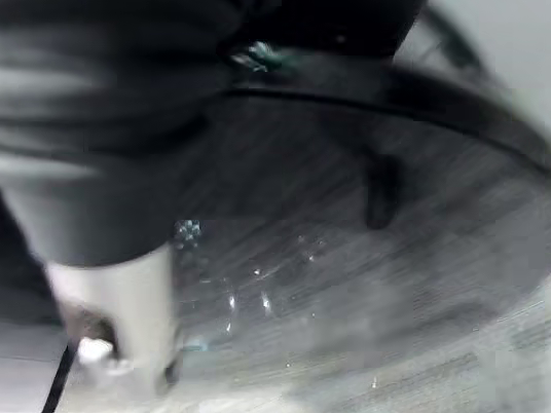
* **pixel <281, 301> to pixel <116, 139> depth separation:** 9.7 centimeters
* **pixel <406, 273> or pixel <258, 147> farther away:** Pixel <406, 273>
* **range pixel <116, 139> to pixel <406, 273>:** 13.1 centimeters
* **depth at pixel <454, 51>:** 17.5 centimeters
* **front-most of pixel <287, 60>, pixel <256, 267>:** Pixel <287, 60>
